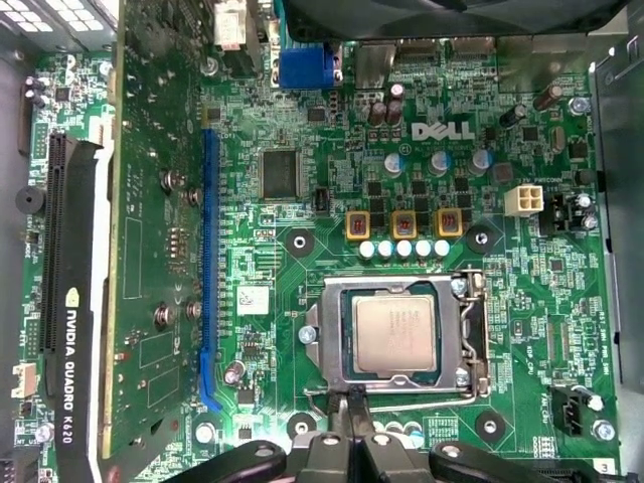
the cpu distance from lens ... 157 millimetres.
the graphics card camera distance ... 96 millimetres.
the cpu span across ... 32 millimetres.
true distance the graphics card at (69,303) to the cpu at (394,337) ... 111 millimetres.
